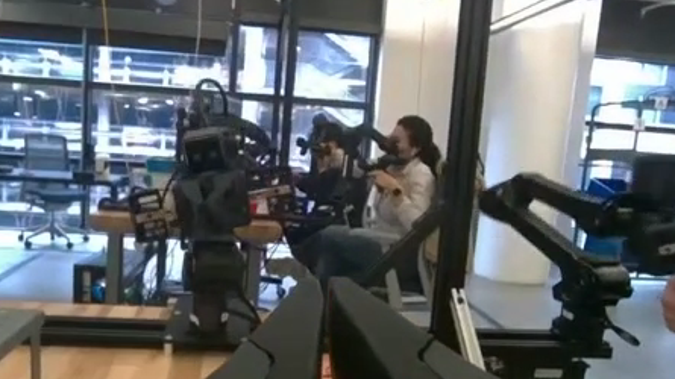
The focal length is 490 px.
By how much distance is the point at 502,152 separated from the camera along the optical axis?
13.514 ft

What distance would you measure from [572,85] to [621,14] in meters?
1.152

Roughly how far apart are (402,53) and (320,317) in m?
4.276

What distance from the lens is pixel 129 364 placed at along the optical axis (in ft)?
2.050

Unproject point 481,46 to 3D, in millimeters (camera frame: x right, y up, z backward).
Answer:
(203, 204, -738)

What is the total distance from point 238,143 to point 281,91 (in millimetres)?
3602

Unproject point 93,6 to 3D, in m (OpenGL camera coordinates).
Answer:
(-1.987, 1.489, -3.856)

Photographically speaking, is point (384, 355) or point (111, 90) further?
point (111, 90)

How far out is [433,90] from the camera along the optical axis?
421.4 cm

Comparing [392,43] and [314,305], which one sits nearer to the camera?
[314,305]

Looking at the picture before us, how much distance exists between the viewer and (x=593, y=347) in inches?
32.11

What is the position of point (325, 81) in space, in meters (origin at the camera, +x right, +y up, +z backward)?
(-0.115, 0.909, -4.204)

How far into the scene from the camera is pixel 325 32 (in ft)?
13.671

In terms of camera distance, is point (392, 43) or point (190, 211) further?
point (392, 43)

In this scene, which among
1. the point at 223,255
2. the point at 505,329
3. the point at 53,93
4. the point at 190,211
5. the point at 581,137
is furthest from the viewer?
the point at 581,137

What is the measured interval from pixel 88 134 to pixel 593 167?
4371 millimetres

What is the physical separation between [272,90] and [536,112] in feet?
6.868

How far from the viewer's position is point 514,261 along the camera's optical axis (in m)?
4.071

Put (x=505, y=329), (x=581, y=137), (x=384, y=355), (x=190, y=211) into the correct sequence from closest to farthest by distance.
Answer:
(x=384, y=355) → (x=190, y=211) → (x=505, y=329) → (x=581, y=137)

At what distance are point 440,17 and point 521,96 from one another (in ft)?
2.967

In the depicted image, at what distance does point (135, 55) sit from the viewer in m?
3.929

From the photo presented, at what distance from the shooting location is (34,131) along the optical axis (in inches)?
150.44

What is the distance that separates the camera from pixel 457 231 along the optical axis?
74.3 centimetres
